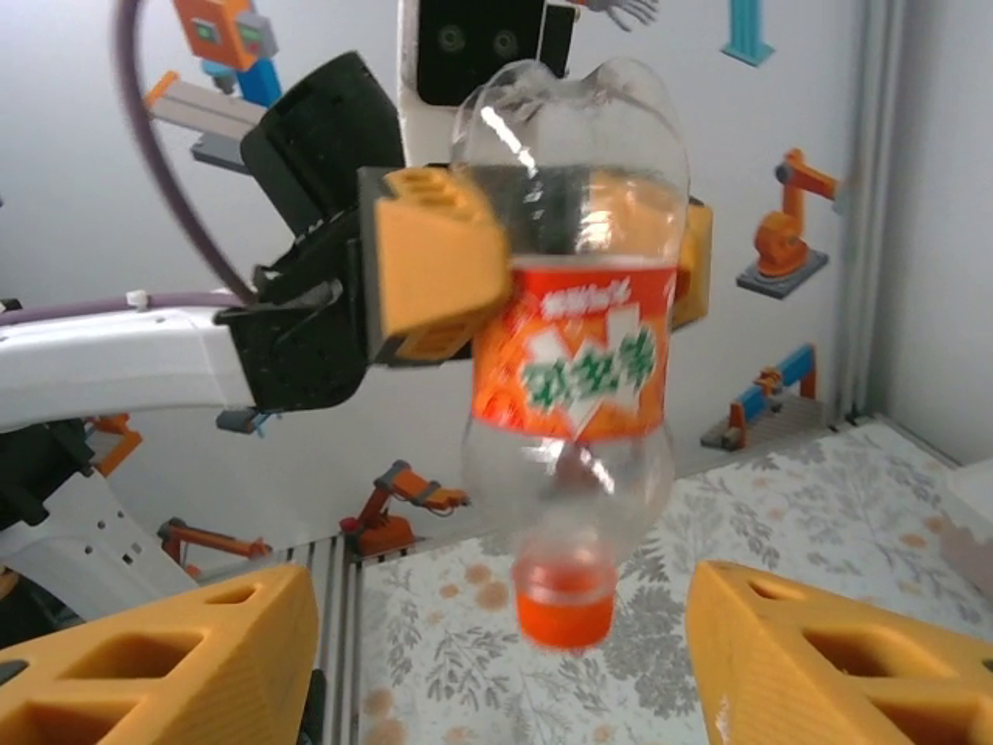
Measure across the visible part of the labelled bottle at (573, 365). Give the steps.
True size ≈ 15.6 cm
Edge pixels: (568, 80), (578, 650)
Size in the image = √((578 - 568)² + (650 - 80)²) = 570 px
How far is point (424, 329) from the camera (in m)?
0.159
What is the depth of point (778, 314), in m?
0.804
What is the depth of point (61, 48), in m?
0.517
